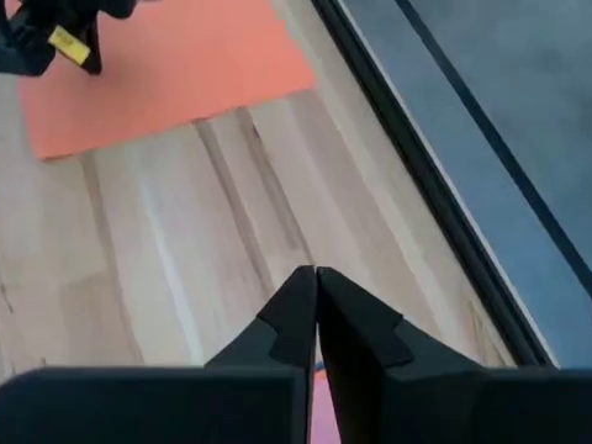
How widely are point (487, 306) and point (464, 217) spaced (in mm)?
90

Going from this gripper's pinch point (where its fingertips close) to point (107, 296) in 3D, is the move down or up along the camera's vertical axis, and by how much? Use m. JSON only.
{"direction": "down", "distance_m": 0.043}

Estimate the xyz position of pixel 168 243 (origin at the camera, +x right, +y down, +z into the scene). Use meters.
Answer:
(-0.114, 0.019, 0.354)

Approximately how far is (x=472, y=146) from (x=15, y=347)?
169.0 cm

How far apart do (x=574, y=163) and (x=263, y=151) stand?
1.764 metres

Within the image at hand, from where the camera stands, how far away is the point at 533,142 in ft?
5.609

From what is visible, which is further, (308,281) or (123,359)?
(123,359)

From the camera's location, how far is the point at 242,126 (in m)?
0.419

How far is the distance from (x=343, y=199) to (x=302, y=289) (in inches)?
12.79

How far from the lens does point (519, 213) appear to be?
1.555 meters

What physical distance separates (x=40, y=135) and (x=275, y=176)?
0.228 meters

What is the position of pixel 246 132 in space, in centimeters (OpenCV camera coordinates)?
(-5.2, -9.3, 41.7)

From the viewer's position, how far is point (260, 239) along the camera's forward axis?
37.3 cm

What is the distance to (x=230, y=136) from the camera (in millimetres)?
411

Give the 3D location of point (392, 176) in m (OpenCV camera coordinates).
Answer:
(0.103, -0.048, 0.431)

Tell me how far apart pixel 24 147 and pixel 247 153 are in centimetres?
20.9

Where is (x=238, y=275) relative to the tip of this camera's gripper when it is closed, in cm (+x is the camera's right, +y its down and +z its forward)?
(-5.8, 2.9, 24.6)

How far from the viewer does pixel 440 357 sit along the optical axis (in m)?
0.062

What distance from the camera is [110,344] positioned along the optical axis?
312mm

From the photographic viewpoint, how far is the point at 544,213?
1571 millimetres

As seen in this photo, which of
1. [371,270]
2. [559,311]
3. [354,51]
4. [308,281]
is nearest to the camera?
[308,281]

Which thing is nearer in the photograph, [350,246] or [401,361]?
[401,361]

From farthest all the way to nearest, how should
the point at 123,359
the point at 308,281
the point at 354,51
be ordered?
the point at 354,51 > the point at 123,359 > the point at 308,281

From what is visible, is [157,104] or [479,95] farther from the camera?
[479,95]

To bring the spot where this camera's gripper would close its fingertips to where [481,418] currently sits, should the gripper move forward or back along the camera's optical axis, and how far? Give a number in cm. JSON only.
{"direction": "back", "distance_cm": 7.1}

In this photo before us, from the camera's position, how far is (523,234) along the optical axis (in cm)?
152.2

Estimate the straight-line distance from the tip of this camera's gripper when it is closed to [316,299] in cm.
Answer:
2.4
